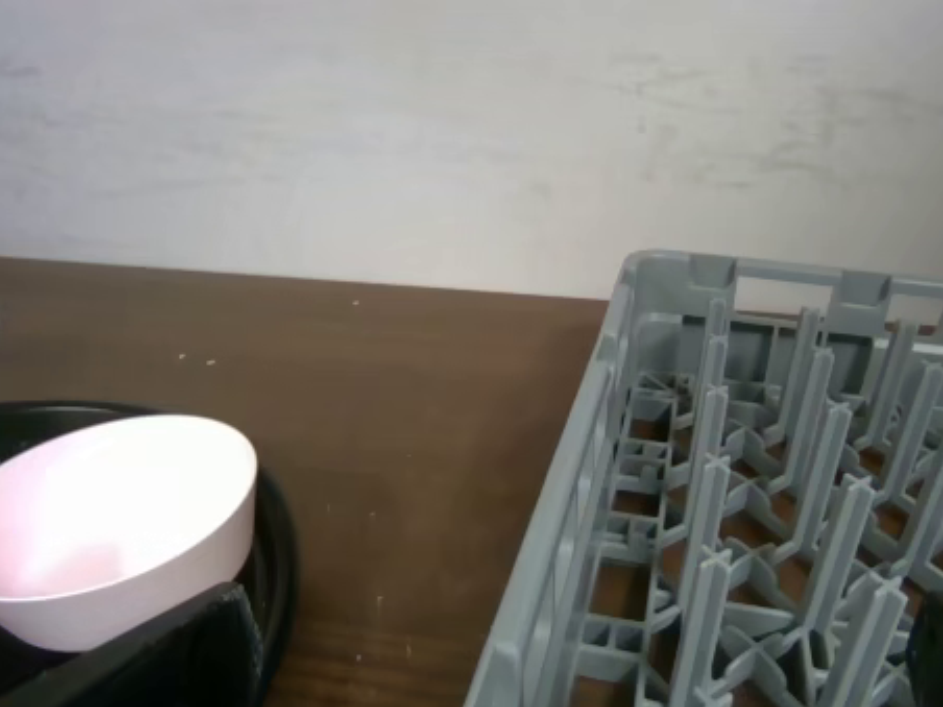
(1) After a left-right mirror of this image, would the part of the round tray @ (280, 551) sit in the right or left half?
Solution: right
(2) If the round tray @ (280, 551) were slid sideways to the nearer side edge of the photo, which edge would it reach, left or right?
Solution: left
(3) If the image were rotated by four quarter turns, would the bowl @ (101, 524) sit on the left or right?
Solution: left
